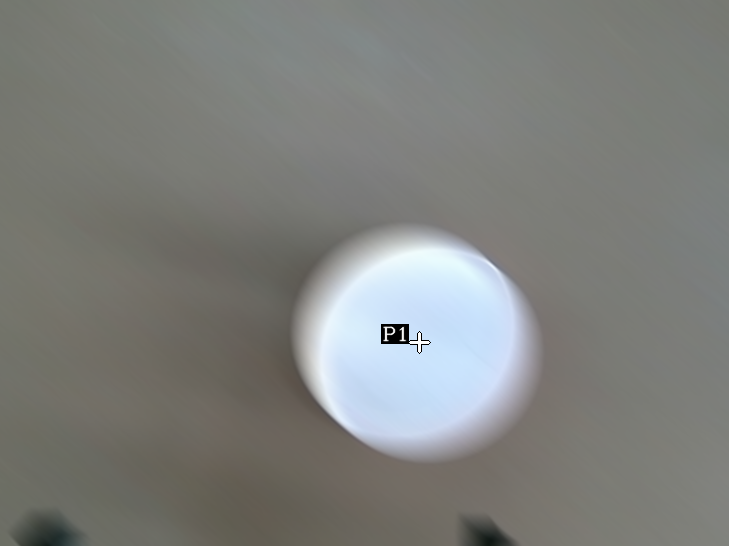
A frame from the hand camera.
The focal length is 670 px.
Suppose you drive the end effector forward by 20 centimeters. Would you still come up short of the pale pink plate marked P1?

Yep

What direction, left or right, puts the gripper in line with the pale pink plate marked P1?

Right

